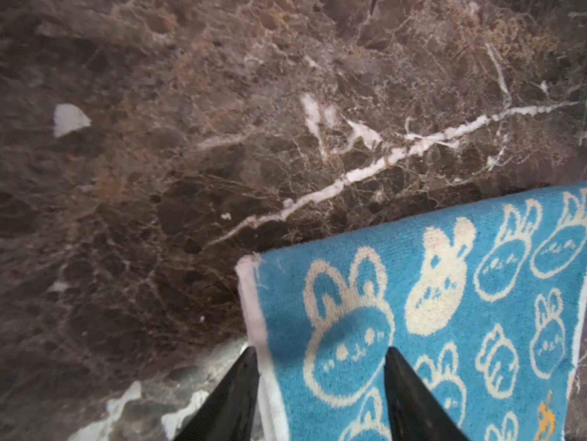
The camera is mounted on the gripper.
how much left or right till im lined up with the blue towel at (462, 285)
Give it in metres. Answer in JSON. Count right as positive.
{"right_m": 0.09}

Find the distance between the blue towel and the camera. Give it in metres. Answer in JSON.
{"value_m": 0.15}

